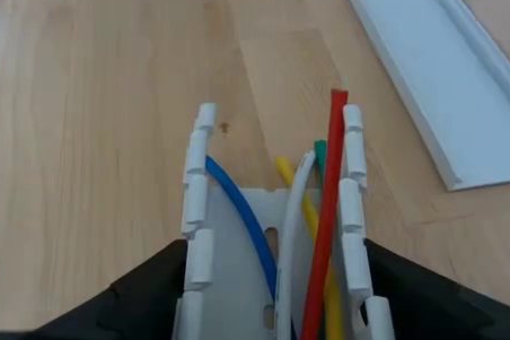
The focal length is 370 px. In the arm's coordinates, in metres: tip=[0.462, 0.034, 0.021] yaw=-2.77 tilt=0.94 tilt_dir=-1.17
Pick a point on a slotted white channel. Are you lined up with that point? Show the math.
Slotted white channel: at (201, 268)
Spot straight below the gripper: (275, 270)
Gap right in the picture ≈ -0.019 m
Gap up in the picture ≈ -0.013 m
Picture right, in the arm's axes = (cos(yaw), sin(yaw)) = (cos(-2.77), sin(-2.77)) = (-0.932, -0.363)
Picture up, in the arm's axes = (-sin(yaw), cos(yaw)) = (0.363, -0.932)
Move = gap right · picture right + gap up · picture up = -0.019 · (-0.932, -0.363) + (-0.013) · (0.363, -0.932) = (0.013, 0.019) m
Target = tip + move = (0.462, 0.034) + (0.013, 0.019) = (0.475, 0.053) m
Distance to move = √(0.013² + 0.019²) = 0.023 m
Lined up (within 0.02 m)? 0.023 ≥ 0.02, so no
